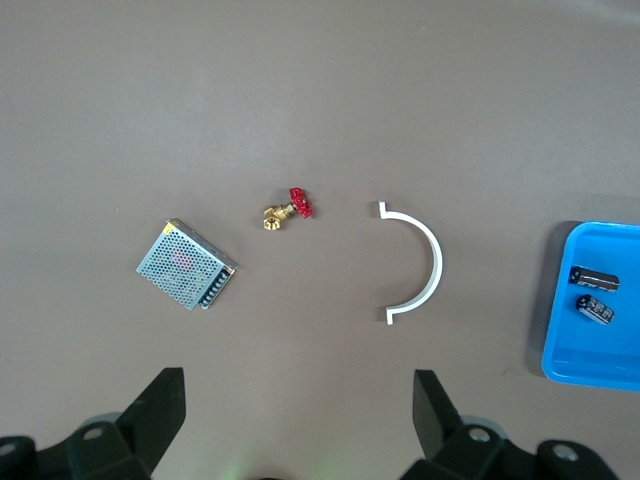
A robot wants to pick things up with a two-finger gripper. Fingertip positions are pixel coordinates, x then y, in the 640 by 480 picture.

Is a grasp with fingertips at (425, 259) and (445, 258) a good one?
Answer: Yes

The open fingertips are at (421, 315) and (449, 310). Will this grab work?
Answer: No

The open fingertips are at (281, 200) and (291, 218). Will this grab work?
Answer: Yes

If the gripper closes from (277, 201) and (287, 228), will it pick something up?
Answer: Yes

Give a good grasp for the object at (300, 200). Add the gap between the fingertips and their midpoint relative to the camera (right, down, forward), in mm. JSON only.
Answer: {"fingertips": [[281, 198], [291, 222]], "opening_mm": 41, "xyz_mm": [-58, -53, 613]}

